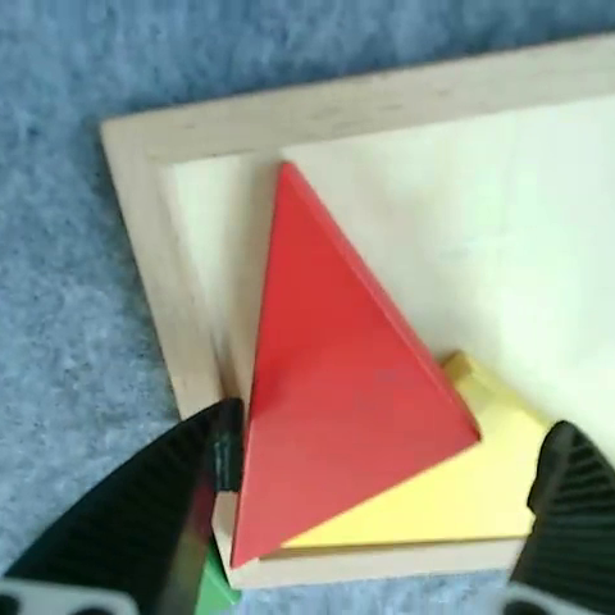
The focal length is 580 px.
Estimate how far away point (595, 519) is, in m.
0.089
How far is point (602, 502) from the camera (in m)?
0.092
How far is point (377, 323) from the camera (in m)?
0.110
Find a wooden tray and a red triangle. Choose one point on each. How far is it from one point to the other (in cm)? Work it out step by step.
Wooden tray: at (502, 186), depth ≈ 11.3 cm
Red triangle: at (356, 410), depth ≈ 11.7 cm
Difference in the image plane ≈ 5.2 cm
Depth difference = 11.7 − 11.3 = 0.4 cm
Straight-line distance = √(difference in the image plane² + depth difference²) = √(5.2² + 0.4²) = 5.2 cm
